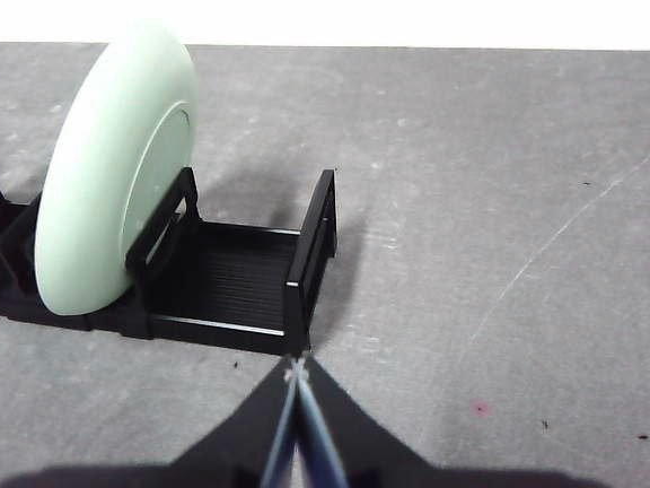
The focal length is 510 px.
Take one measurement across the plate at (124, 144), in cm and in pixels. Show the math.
True size ≈ 17.2 cm
Edges: (46, 305), (176, 40)
Size in the image = √((176 − 46)² + (305 − 40)²) = 295 px
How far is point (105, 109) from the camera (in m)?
0.247
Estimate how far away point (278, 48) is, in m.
0.713
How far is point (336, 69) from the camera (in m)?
0.651
